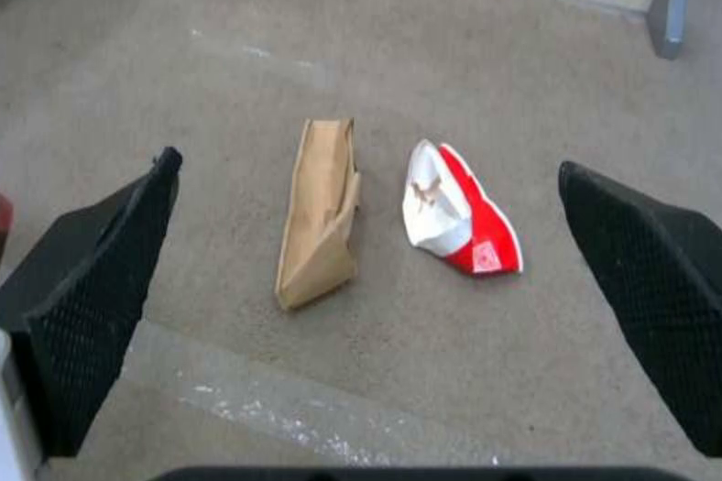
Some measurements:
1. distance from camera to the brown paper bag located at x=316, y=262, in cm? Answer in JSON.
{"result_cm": 42.9}
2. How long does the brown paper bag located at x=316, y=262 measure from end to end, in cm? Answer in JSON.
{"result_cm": 18.3}
